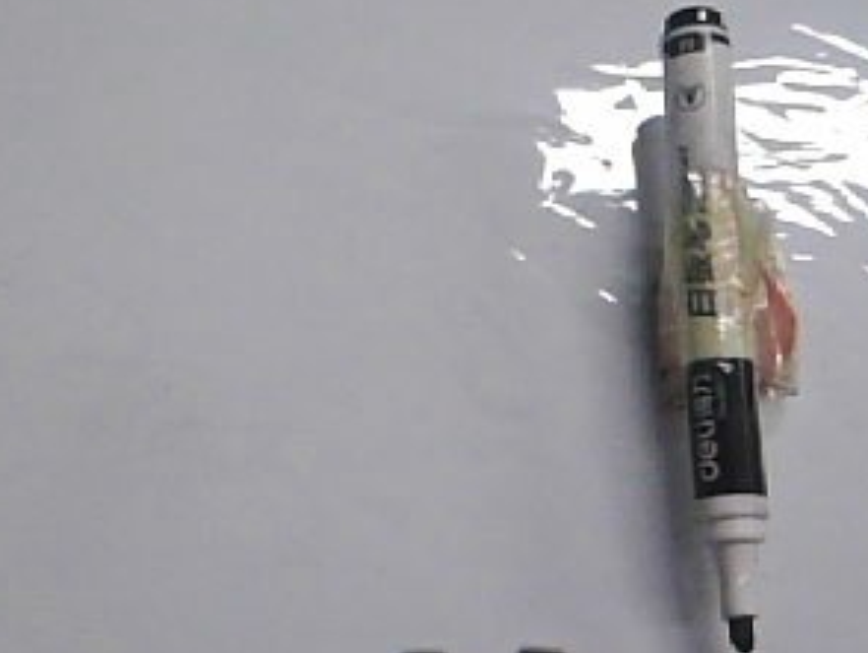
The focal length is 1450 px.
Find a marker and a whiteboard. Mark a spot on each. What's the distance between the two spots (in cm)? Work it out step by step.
Marker: pixel (701, 107), depth ≈ 30.6 cm
Whiteboard: pixel (90, 267), depth ≈ 31.8 cm
Difference in the image plane ≈ 13.6 cm
Depth difference = 31.8 - 30.6 = 1.2 cm
Straight-line distance = sqrt(difference in the image plane^2 + depth difference^2) = sqrt(13.6^2 + 1.2^2) = 13.7 cm
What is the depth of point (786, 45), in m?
0.345
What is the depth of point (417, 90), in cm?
33.7
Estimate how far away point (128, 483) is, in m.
0.302
